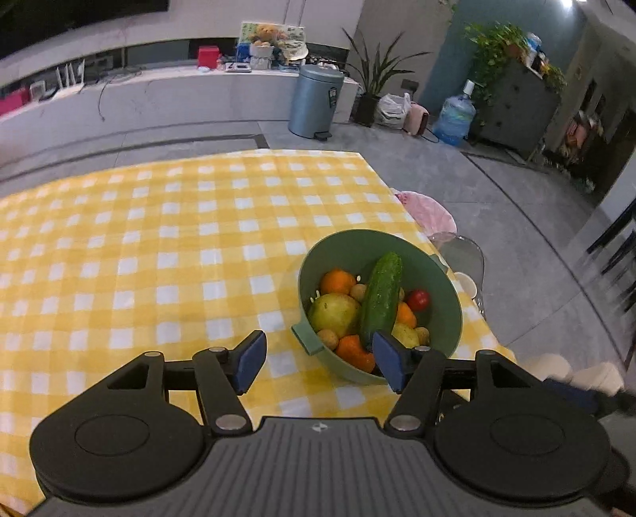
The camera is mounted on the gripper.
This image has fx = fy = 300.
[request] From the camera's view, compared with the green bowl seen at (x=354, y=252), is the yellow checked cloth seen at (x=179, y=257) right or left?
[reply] left
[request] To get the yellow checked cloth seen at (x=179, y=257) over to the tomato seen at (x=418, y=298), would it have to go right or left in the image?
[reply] right
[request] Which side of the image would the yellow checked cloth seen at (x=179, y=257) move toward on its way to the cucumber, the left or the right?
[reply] right
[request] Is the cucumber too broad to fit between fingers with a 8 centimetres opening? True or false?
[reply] False.
